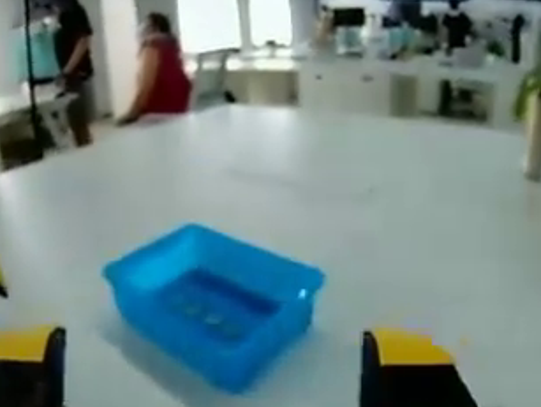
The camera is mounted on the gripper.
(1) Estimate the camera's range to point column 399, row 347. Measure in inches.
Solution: 3.8 in
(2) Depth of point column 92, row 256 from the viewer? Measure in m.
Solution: 0.435 m
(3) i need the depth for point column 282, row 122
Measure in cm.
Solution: 105.7 cm
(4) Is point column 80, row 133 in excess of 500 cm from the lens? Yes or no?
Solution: no
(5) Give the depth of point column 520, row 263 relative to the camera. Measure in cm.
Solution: 38.8 cm
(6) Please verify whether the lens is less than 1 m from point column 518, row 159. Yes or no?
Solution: yes
